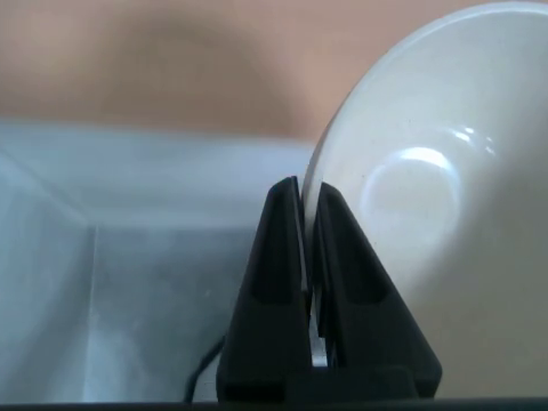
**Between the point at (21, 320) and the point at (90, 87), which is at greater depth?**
The point at (21, 320), by depth.

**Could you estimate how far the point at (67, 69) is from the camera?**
The camera is 21.3 cm from the point at (67, 69).

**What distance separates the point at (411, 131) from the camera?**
Roughly 14.6 cm.

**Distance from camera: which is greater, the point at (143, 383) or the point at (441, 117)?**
The point at (143, 383), by depth.

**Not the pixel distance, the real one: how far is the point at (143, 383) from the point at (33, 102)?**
Just about 90.9 cm.

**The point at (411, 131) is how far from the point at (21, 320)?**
Roughly 59.2 cm in a straight line.

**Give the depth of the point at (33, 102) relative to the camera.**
It's roughly 20.4 cm from the lens.

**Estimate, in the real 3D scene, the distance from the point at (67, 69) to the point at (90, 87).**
Somewhere around 1.6 cm.

